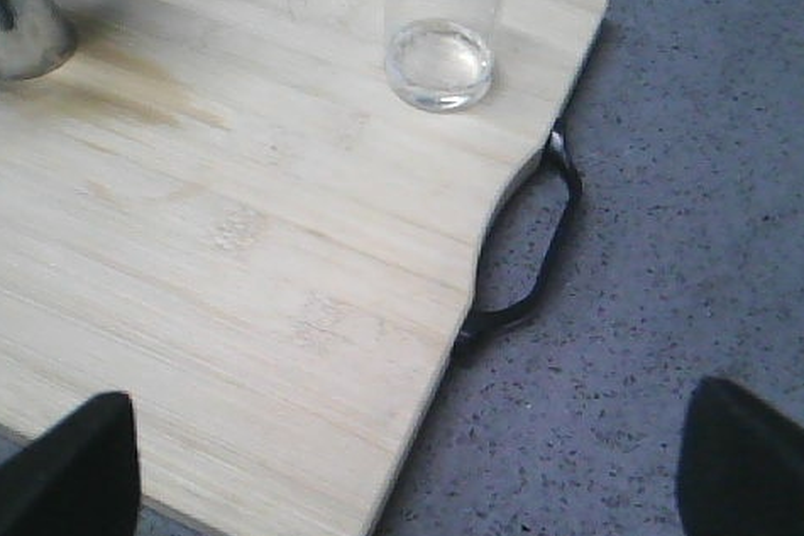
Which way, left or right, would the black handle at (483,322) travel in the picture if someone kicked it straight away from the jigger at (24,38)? right
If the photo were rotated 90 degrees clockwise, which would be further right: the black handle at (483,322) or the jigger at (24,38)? the jigger
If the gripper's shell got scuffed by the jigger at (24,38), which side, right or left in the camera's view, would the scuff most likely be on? left
